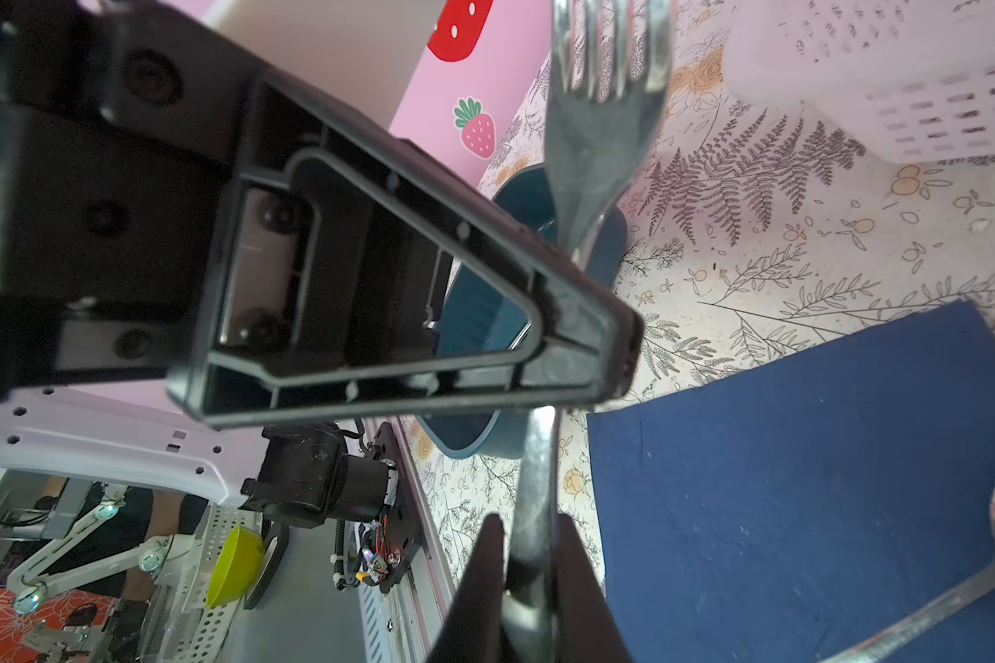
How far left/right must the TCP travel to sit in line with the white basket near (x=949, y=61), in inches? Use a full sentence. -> The side offset from the fingertips to the white basket near (x=949, y=61) works out to 4.7 inches to the right.
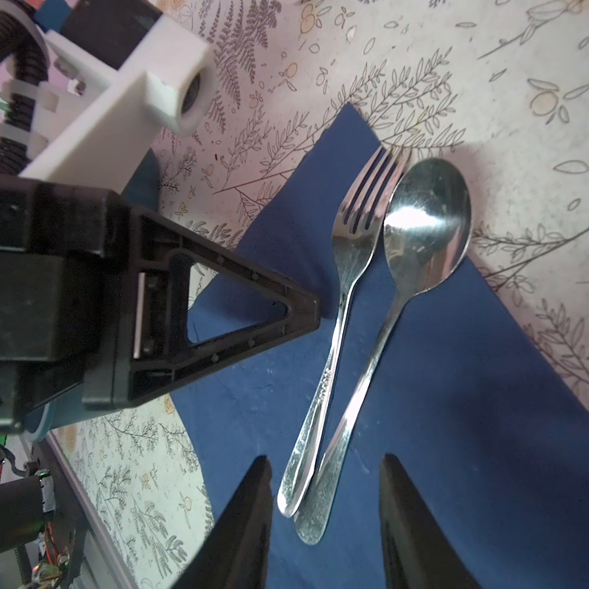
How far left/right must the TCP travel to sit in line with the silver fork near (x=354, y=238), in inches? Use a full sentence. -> The side offset from the fingertips to the silver fork near (x=354, y=238) works out to 0.6 inches to the right.
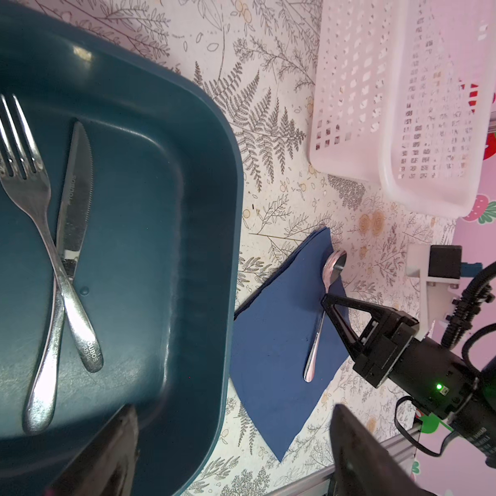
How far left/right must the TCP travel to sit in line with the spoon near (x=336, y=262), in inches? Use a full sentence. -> The side offset from the fingertips to the spoon near (x=336, y=262) works out to 5.2 inches to the right.
